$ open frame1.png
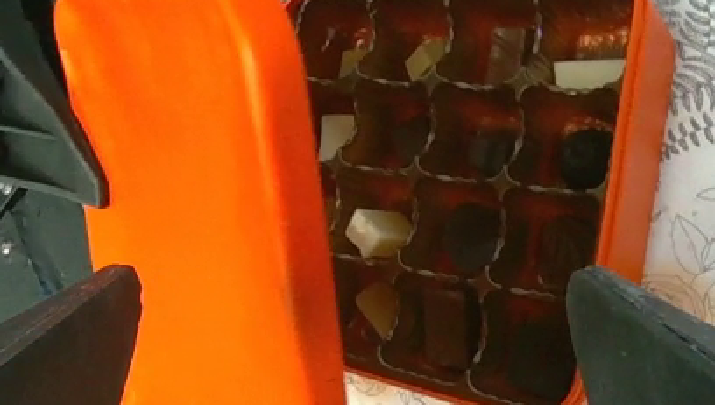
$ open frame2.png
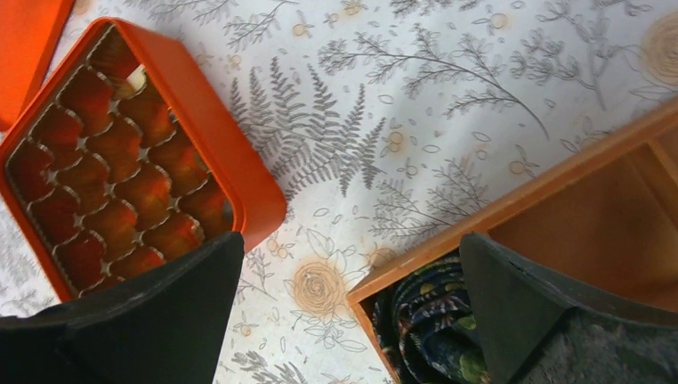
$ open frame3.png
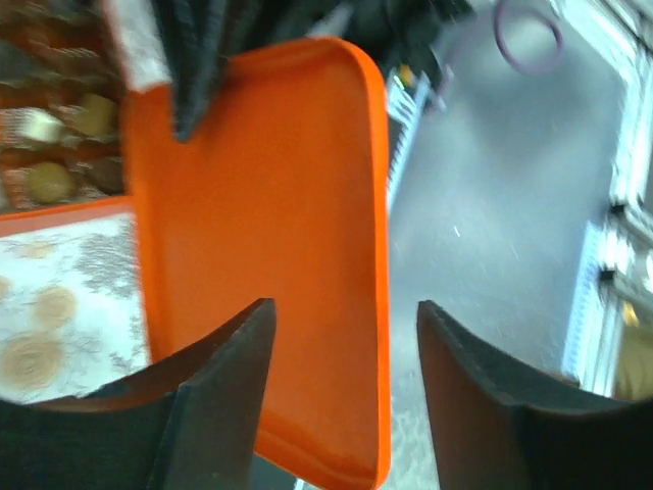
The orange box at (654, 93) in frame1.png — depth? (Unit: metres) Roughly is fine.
0.31

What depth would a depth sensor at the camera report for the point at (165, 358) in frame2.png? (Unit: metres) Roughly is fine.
0.09

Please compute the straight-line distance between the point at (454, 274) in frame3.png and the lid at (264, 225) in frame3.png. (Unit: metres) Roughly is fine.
0.37

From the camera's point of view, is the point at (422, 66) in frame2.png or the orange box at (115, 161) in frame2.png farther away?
orange box at (115, 161) in frame2.png

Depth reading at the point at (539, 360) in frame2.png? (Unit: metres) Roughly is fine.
0.09

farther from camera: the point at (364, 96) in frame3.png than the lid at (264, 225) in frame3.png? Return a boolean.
false

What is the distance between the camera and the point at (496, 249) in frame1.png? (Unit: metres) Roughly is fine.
0.32

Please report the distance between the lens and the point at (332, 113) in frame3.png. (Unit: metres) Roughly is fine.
0.16

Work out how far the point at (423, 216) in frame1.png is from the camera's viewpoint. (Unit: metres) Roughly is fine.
0.35

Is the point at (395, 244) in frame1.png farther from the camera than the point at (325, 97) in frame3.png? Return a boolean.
true

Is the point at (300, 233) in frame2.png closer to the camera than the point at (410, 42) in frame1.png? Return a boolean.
true

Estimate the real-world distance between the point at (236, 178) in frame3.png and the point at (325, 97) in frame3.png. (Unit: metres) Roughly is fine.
0.06

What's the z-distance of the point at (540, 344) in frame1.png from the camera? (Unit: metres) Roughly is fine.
0.31

